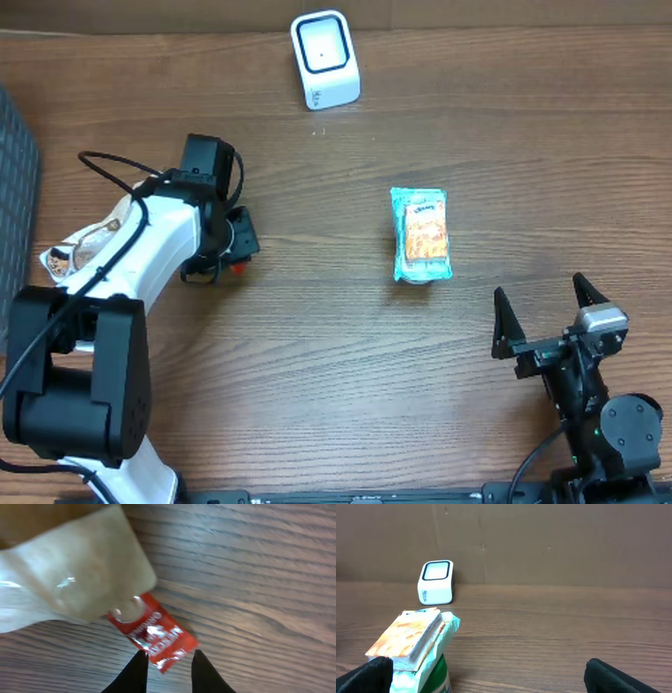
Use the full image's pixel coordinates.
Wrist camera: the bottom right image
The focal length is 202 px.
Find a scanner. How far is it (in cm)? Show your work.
Pixel: (436, 581)
Opposite edges: (418, 582), (453, 582)
Span in pixels = 453 - 418 = 35 px
True span ≈ 9.3 cm
Distance = focal length * true span / span in pixels = 202 * 9.3 / 35 = 53.7 cm
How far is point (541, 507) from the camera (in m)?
0.516
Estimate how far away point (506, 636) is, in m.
0.399
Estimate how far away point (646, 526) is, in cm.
48.2
